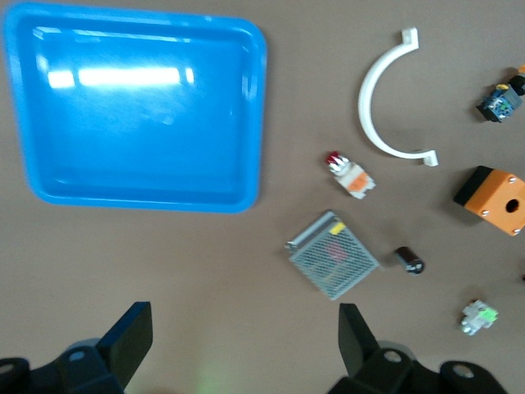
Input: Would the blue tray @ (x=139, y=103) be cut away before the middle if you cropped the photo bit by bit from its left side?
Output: Yes
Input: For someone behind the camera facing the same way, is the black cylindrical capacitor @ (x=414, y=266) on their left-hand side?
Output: No
